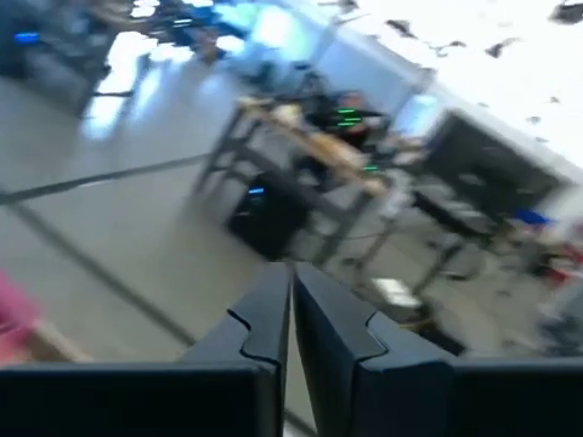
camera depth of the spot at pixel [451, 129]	2.72 m
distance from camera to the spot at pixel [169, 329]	1.79 m
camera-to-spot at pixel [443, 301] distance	3.64 m
